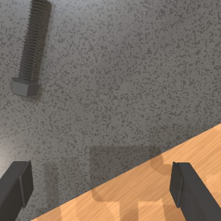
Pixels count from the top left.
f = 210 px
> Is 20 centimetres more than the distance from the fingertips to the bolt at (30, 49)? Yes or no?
Yes.
